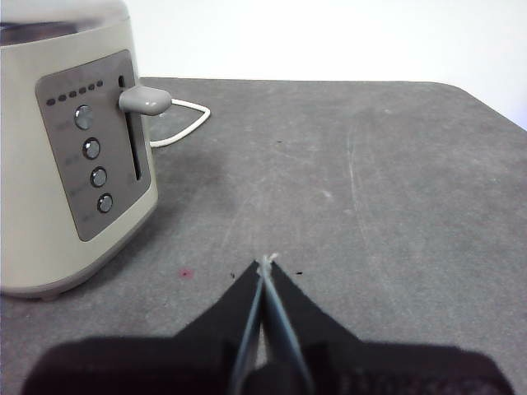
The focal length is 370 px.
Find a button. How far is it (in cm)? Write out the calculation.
Pixel: (83, 113)
Edge pixels: (83, 105), (83, 129)
Size in the image = 129 - 105 = 24 px
True size ≈ 1.4 cm
Distance from the camera = focal length · true size / size in the image = 370 · 1.4 / 24 = 21.6 cm
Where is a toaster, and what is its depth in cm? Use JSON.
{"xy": [79, 188], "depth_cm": 23.4}
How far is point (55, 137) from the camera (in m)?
0.210
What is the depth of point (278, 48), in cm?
70.7
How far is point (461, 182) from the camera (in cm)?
42.5
